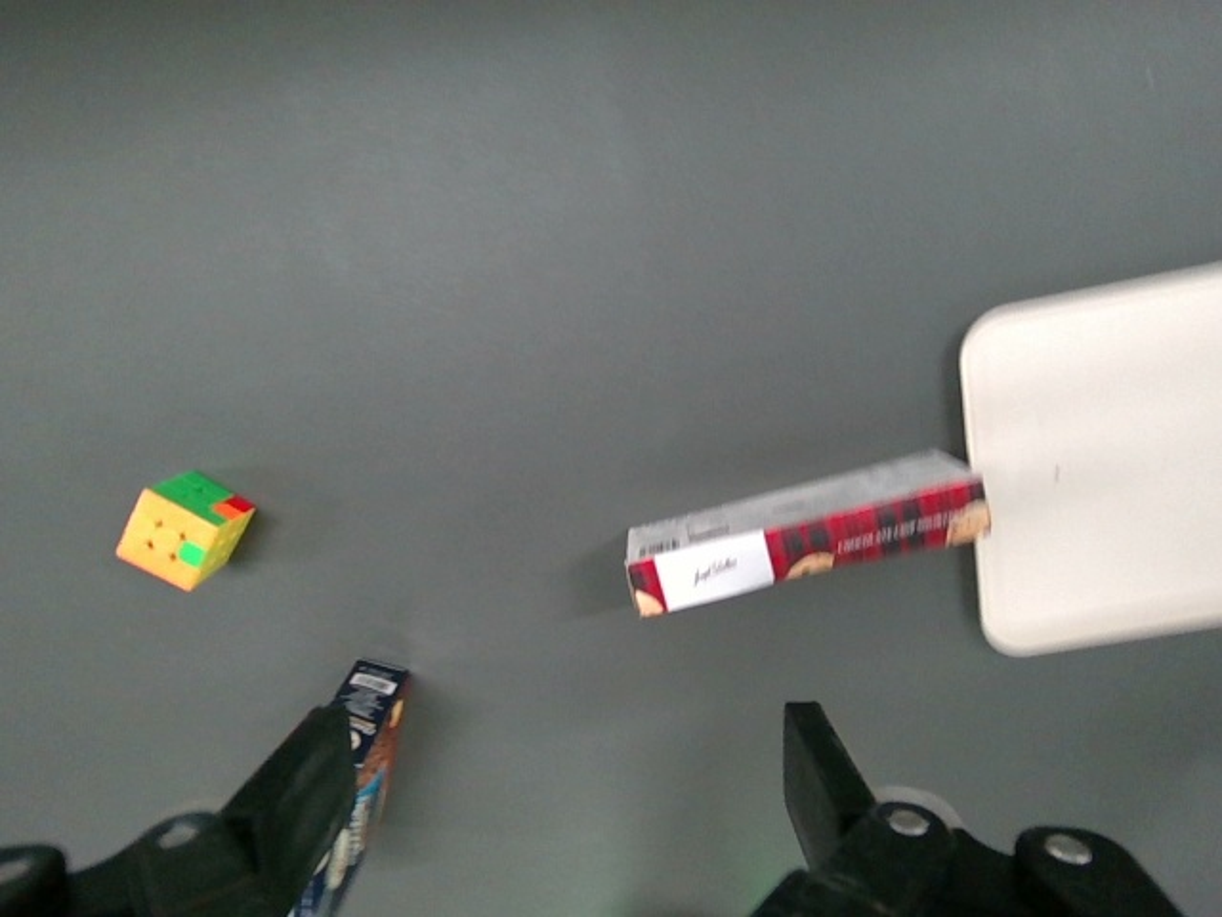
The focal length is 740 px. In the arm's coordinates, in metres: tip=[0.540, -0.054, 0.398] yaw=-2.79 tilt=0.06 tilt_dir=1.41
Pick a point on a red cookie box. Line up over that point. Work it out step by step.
Red cookie box: pixel (812, 545)
Going straight down, the gripper lands at: (612, 424)
Error right in the image: about 0.128 m
Error up in the image: about -0.065 m
Image right, in the arm's axes = (cos(yaw), sin(yaw)) = (cos(-2.79), sin(-2.79)) = (-0.939, -0.344)
Image up, in the arm's axes = (-sin(yaw), cos(yaw)) = (0.344, -0.939)
Move = error right * image right + error up * image up = 0.128 * (-0.939, -0.344) + (-0.065) * (0.344, -0.939) = (-0.143, 0.017) m
New position = tip + move = (0.540, -0.054) + (-0.143, 0.017) = (0.397, -0.037) m
Distance to move = sqrt((-0.143)^2 + 0.017^2) = 0.144 m
Lined up already (within 0.02 m)? 0.144 >= 0.02, so no
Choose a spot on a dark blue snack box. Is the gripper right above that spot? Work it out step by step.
Dark blue snack box: pixel (367, 734)
Going straight down, the gripper lands at: (612, 424)
Error right in the image: about -0.174 m
Error up in the image: about -0.206 m
Image right, in the arm's axes = (cos(yaw), sin(yaw)) = (cos(-2.79), sin(-2.79)) = (-0.939, -0.344)
Image up, in the arm's axes = (-sin(yaw), cos(yaw)) = (0.344, -0.939)
Move = error right * image right + error up * image up = -0.174 * (-0.939, -0.344) + (-0.206) * (0.344, -0.939) = (0.093, 0.253) m
New position = tip + move = (0.540, -0.054) + (0.093, 0.253) = (0.633, 0.199) m
Distance to move = sqrt(0.093^2 + 0.253^2) = 0.270 m
Lined up (within 0.02 m)? 0.270 >= 0.02, so no
